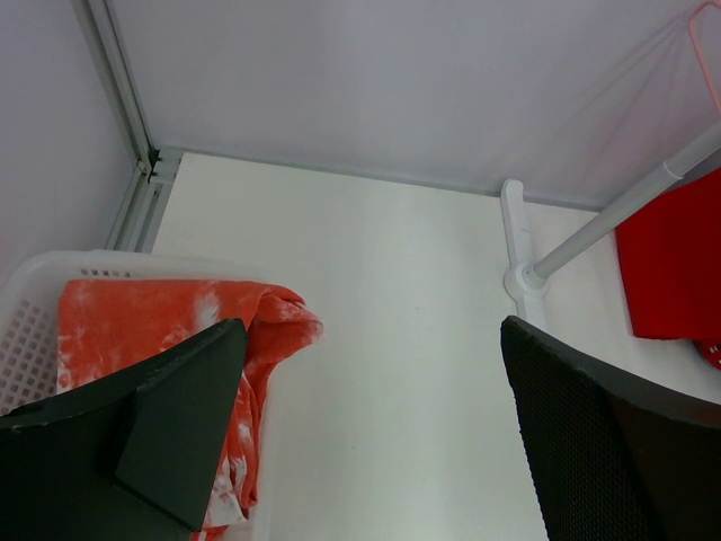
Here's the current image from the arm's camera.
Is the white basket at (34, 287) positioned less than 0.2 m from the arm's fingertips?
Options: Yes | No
No
